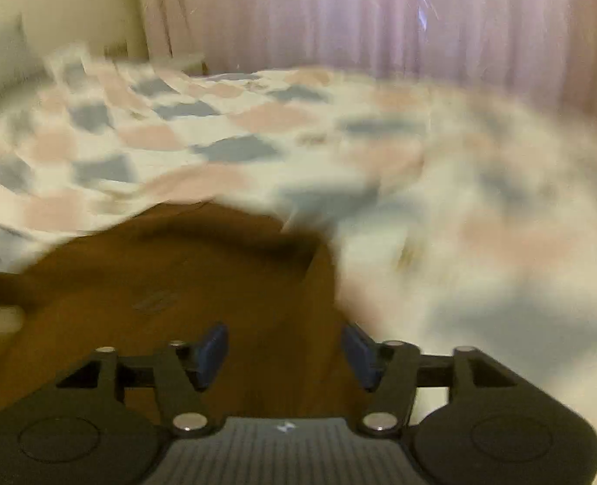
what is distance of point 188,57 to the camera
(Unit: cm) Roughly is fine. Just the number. 135
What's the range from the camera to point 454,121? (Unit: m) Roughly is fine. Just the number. 0.55
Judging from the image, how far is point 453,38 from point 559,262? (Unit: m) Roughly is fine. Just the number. 1.21
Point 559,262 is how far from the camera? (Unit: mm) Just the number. 281
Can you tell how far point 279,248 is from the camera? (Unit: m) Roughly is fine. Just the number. 0.33
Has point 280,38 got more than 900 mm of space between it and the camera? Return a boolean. True
